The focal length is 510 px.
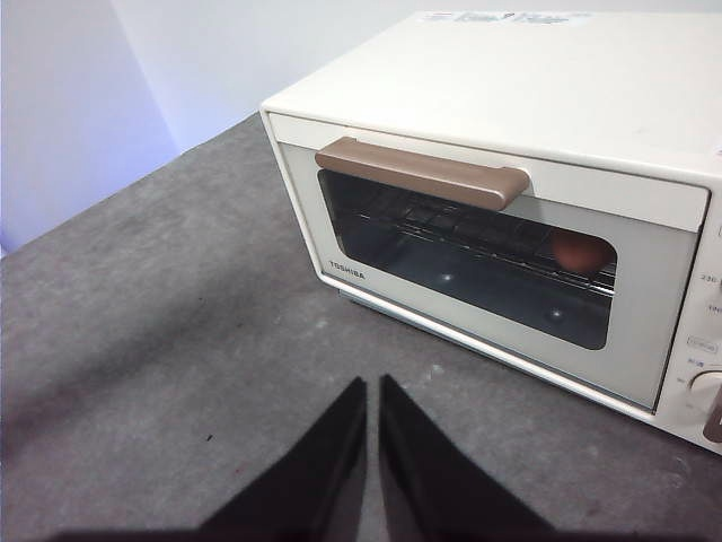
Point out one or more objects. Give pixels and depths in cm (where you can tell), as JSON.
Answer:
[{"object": "dark grey table", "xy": [148, 306], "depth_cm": 54.8}, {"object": "brown handle", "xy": [423, 172], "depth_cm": 28.1}, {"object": "wire rack", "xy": [474, 234]}, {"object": "reddish-brown egg", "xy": [575, 252]}]

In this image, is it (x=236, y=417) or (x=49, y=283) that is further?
(x=49, y=283)

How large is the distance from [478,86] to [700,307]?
0.180 metres

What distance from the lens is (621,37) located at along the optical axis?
34.0 cm

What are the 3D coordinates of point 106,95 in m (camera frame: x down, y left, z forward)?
(-0.442, 0.669, 1.300)

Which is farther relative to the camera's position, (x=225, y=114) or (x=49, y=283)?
(x=225, y=114)

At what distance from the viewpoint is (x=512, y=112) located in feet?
0.940

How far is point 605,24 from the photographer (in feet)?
1.196

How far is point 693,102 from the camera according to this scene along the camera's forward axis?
0.840ft

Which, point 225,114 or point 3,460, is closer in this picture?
point 3,460

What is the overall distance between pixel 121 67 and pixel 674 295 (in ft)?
4.618

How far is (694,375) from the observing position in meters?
0.272

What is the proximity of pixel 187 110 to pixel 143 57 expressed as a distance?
16.5 centimetres

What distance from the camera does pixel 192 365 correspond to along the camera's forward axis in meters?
0.468

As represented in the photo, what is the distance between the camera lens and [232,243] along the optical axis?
61.4 cm

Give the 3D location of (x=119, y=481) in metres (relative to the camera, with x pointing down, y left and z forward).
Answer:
(0.161, 0.190, 0.387)

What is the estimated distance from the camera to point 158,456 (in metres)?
0.398

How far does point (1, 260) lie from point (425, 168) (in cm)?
66.7
